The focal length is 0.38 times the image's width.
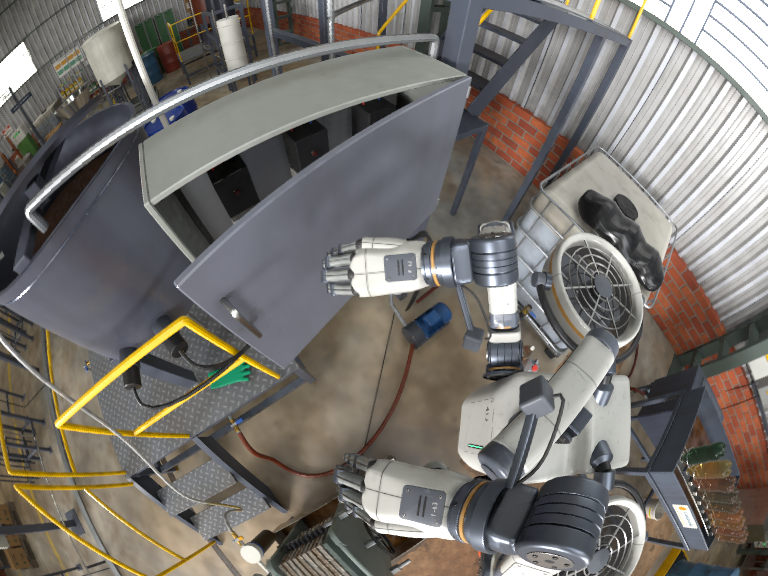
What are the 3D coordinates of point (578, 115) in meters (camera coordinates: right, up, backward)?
(1.987, 1.762, -2.174)

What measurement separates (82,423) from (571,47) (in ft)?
19.98

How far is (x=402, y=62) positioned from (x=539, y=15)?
0.66m

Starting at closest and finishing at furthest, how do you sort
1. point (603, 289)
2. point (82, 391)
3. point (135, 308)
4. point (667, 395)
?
point (603, 289) → point (135, 308) → point (667, 395) → point (82, 391)

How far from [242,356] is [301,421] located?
1.17 meters

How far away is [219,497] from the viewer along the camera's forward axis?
1593 mm

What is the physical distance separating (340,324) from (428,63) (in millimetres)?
1921

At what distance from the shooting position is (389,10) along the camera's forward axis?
2979 millimetres

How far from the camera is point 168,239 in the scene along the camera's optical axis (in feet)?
2.47

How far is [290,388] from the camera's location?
1801 mm

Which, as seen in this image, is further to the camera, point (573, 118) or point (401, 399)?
point (573, 118)

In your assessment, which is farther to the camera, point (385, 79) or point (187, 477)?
point (187, 477)

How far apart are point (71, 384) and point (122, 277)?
3.08m

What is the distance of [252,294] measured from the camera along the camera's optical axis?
49.7cm

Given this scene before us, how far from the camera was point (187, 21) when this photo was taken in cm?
477.5

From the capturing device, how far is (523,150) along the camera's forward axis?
295.1 centimetres

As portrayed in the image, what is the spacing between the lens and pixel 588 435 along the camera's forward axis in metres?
0.45

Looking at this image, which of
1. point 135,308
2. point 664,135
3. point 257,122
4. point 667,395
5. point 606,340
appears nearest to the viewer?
point 606,340

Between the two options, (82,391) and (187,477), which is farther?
(82,391)

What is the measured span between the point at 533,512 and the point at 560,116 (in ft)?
7.67

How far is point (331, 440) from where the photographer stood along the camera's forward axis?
6.193ft

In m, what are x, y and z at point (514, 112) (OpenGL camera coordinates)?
(1.492, 2.007, -2.715)

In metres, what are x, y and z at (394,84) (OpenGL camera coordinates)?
(0.025, 0.478, -0.576)
